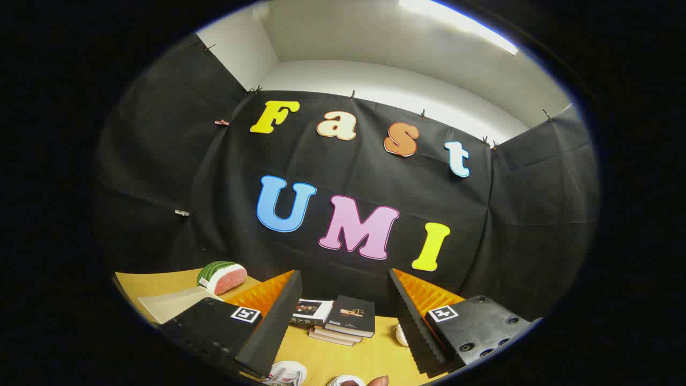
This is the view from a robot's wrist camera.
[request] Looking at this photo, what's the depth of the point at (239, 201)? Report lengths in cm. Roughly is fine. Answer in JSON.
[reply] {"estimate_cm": 87}
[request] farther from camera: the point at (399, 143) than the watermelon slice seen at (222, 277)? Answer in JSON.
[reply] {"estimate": true}
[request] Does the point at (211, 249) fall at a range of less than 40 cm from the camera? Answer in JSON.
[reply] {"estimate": false}
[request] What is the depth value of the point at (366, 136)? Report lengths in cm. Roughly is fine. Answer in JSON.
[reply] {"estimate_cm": 97}
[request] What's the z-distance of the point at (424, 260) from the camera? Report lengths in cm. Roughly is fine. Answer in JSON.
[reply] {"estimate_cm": 85}
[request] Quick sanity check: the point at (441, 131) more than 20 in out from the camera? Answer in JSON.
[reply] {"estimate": true}
